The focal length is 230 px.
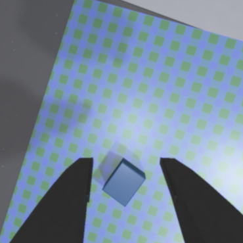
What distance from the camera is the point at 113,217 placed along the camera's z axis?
0.797ft

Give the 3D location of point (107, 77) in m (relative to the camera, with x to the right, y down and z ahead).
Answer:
(-0.015, -0.046, 0.241)

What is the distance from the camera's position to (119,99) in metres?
0.241

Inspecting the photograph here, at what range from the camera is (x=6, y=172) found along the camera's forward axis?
25.0cm

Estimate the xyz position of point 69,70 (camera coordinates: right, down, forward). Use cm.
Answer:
(-5.5, -5.4, 24.3)

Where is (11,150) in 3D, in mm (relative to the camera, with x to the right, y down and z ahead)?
(-122, 33, 250)

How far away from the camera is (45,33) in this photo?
0.805 feet

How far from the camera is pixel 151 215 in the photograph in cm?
24.1

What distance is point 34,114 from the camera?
247 millimetres

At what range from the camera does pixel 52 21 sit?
24.5cm

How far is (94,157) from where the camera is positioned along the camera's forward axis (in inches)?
9.57

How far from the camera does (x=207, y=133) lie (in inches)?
9.30
